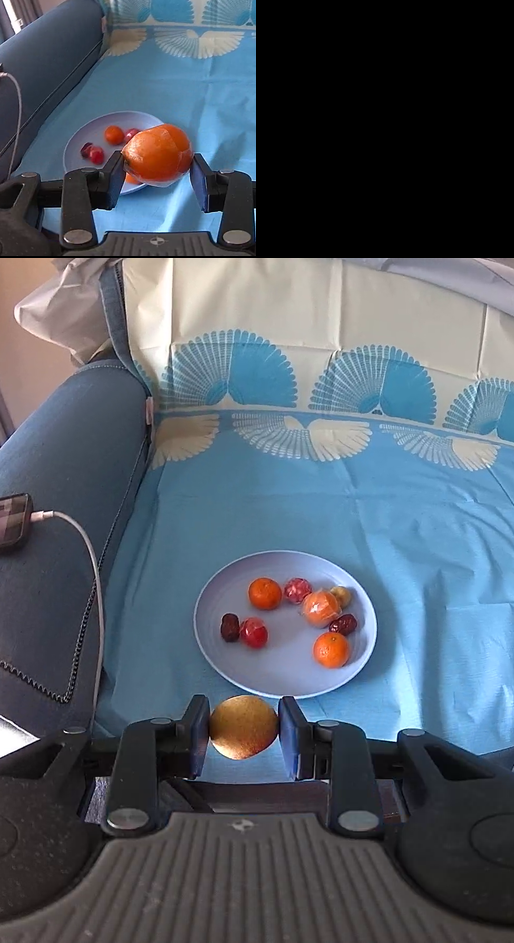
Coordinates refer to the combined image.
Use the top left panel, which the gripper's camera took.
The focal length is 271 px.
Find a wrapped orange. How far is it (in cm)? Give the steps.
Pixel: (159, 155)
Edges: (124, 162), (192, 150)
Apparent size = √((192 - 124)² + (162 - 150)²) = 69 px
Physical size ≈ 3.3 cm
Distance = focal length × physical size / apparent size = 271 × 3.3 / 69 = 13.0 cm
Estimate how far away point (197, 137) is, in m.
0.488
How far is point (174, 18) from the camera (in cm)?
80.8
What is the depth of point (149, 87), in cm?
64.0
